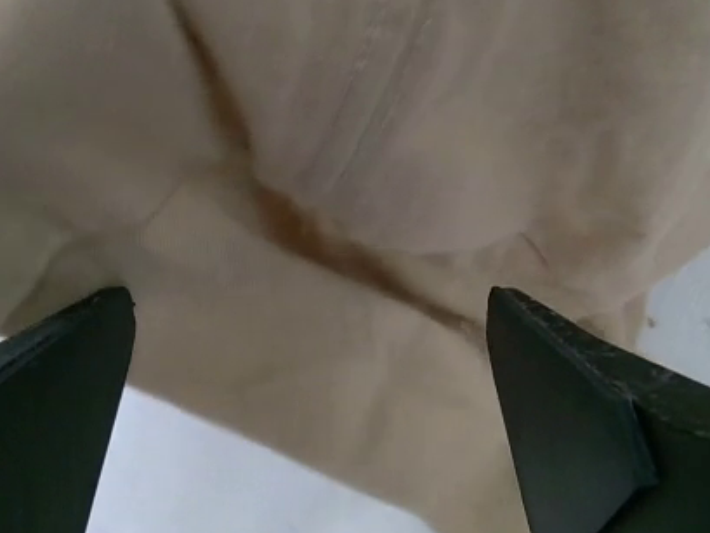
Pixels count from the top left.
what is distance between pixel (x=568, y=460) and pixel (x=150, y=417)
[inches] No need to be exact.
~15 in.
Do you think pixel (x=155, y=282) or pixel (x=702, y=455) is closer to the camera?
Pixel (x=702, y=455).
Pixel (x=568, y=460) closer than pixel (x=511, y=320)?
Yep.
